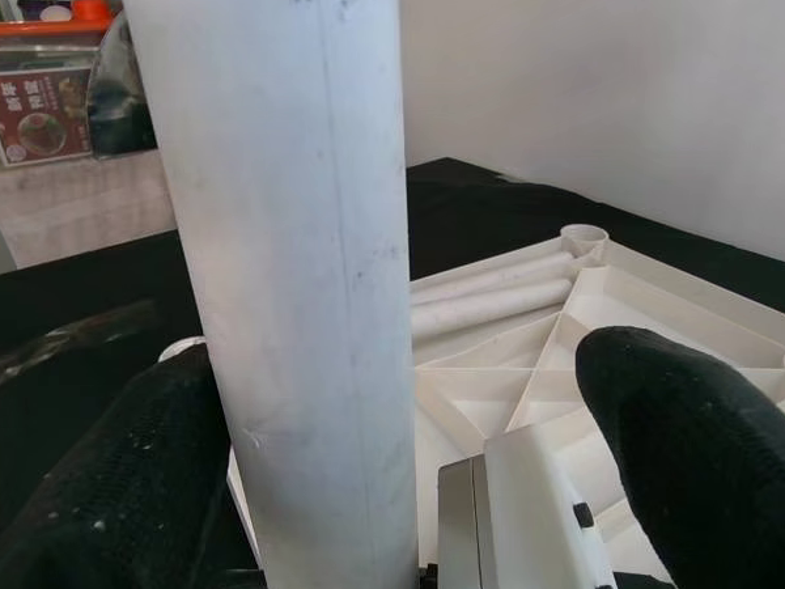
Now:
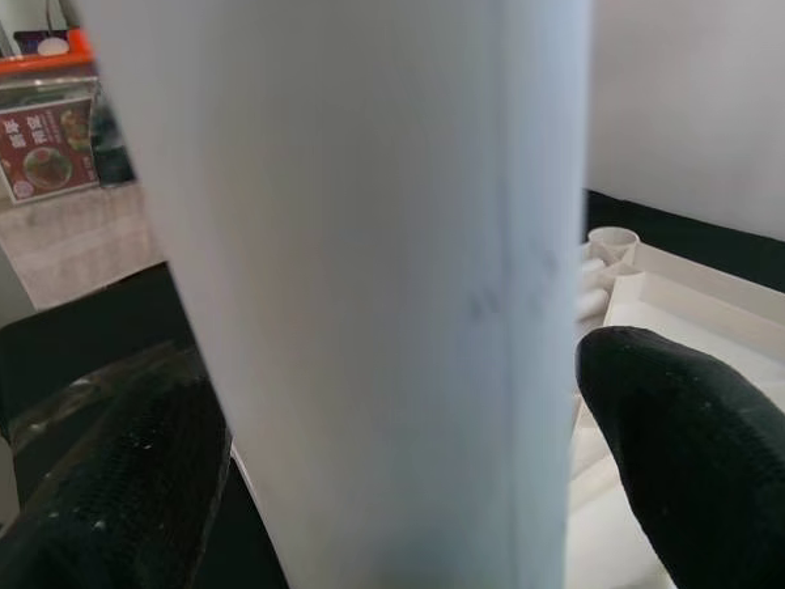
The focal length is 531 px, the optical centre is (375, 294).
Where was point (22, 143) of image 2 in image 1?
[18, 107]
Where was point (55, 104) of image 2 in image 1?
[54, 70]
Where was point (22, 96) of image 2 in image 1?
[22, 60]
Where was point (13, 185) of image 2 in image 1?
[6, 148]
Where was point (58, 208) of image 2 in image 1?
[49, 174]
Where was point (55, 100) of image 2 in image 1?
[54, 66]
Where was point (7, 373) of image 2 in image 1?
out of view
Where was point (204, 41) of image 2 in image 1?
out of view
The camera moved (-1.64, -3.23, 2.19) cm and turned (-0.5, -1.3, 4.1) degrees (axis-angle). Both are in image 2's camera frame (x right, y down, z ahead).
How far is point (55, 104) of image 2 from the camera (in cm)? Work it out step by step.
In image 1: (54, 70)
Lens distortion: small
Without the rotation = (54, 70) rotated by (0.5, 1.3, -4.1) degrees = (54, 91)
Parallax in y = 91 - 104 = -13 px
Pixels from centre = 91 - 294 = -203 px
Depth = (focal length * move down - pixels from centre * move ahead) / parallax = (531 * (-3.23) - (-203) * 2.19) / (-13) = (-1715.13 - (-444.57)) / (-13) = -1270.56 / (-13) = 97.7 cm
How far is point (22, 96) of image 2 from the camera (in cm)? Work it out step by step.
In image 1: (22, 60)
Lens distortion: small
Without the rotation = (22, 60) rotated by (0.5, 1.3, -4.1) degrees = (22, 83)
Parallax in y = 83 - 96 = -13 px
Pixels from centre = 83 - 294 = -211 px
Depth = (focal length * move down - pixels from centre * move ahead) / parallax = (531 * (-3.23) - (-211) * 2.19) / (-13) = (-1715.13 - (-462.09)) / (-13) = -1253.04 / (-13) = 96.4 cm
